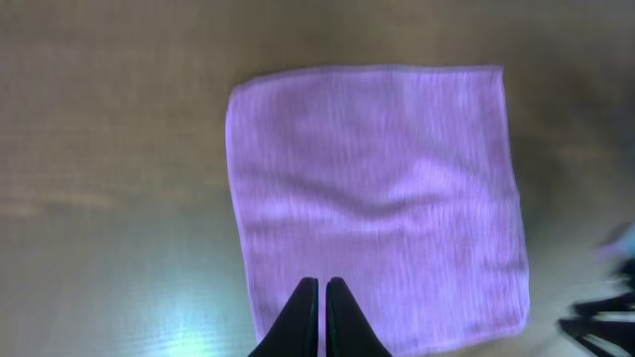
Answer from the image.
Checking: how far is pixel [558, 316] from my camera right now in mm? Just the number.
366
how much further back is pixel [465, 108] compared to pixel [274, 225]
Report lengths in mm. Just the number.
49
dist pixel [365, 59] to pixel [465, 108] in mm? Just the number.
125
